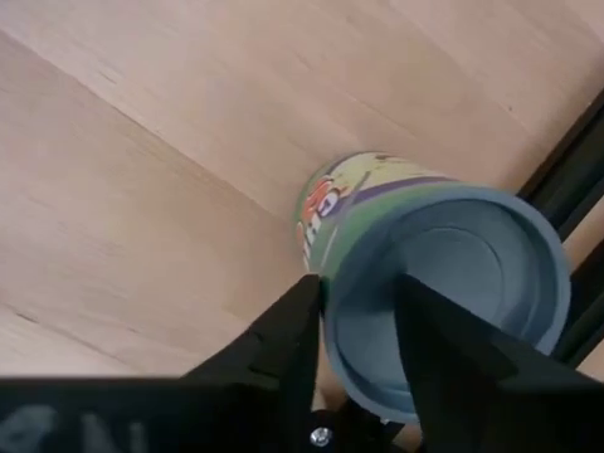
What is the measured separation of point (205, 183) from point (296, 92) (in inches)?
1.98

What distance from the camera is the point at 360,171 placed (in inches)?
5.08

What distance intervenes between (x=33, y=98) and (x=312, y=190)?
0.346ft

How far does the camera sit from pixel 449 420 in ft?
0.226

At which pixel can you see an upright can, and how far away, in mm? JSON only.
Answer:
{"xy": [461, 262], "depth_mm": 102}

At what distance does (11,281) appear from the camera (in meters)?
0.167

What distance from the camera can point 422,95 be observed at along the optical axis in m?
0.165

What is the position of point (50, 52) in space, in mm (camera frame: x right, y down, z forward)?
(-88, -61, 146)

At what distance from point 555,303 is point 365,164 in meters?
0.071

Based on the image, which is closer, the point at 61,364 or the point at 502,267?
the point at 502,267

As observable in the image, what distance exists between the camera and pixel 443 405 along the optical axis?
0.234 feet

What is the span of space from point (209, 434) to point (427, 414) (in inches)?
2.29

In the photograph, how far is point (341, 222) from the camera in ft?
0.349

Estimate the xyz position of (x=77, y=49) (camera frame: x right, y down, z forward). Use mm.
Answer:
(-79, -62, 147)

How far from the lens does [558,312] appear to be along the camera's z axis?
3.97 inches

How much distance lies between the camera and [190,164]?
16.2cm

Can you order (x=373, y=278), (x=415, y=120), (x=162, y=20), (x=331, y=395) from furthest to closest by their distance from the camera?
(x=331, y=395) → (x=415, y=120) → (x=162, y=20) → (x=373, y=278)

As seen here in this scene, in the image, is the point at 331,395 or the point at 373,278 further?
the point at 331,395
